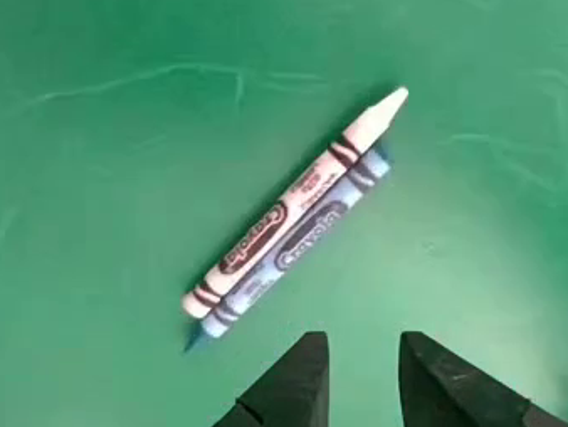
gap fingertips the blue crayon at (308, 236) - 0.066 m
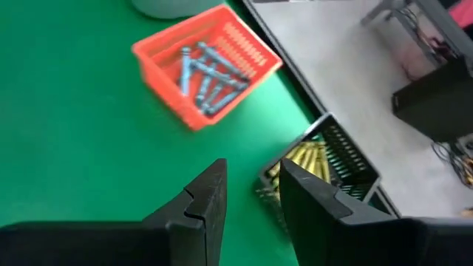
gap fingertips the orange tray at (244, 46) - 0.264 m
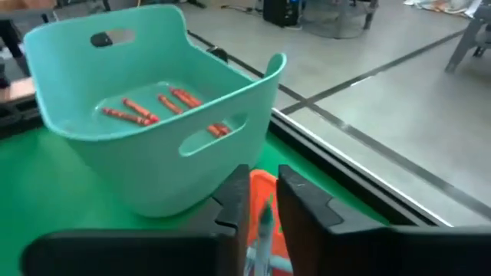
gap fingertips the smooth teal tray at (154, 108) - 0.298 m
